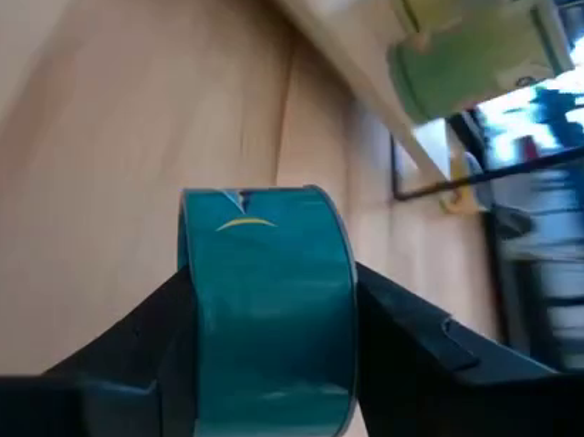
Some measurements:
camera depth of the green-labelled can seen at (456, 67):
0.301 m
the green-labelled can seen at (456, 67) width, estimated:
0.052 m
